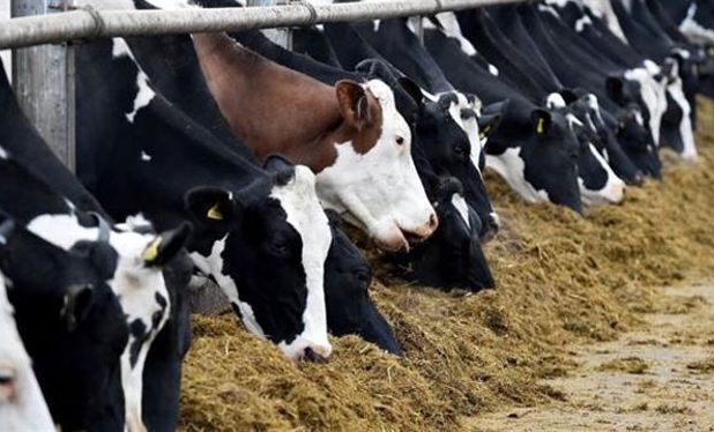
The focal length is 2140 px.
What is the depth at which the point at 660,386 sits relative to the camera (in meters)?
10.1

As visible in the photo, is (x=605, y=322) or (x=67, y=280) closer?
(x=67, y=280)

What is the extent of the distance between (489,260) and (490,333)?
4.90 feet

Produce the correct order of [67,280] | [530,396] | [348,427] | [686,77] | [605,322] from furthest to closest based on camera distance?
1. [686,77]
2. [605,322]
3. [530,396]
4. [348,427]
5. [67,280]

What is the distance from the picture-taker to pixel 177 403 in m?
7.10

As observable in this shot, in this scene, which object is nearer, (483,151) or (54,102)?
(54,102)

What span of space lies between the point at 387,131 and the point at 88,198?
124 inches

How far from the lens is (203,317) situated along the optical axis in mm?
8695

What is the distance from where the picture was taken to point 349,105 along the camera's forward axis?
10.3 m

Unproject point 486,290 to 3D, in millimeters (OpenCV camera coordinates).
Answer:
(688, 394, 11305)

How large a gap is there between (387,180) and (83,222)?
356cm

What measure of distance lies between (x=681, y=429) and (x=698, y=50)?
17.1m

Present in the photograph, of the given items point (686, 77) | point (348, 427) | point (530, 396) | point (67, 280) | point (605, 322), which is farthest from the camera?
point (686, 77)

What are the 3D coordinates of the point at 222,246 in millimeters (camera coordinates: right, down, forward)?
(-535, 122, 8492)

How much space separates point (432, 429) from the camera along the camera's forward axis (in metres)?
8.59

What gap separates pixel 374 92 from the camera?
1042 centimetres

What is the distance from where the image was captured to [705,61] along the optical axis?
26.1m

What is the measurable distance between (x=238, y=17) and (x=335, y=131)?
3.11 feet

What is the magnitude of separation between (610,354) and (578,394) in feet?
4.43

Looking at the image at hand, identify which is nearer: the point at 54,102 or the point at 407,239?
the point at 54,102

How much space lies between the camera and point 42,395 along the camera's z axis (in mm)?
6274

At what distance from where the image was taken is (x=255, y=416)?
743 cm

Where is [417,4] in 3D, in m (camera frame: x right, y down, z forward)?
(0.38, -1.31, 13.21)
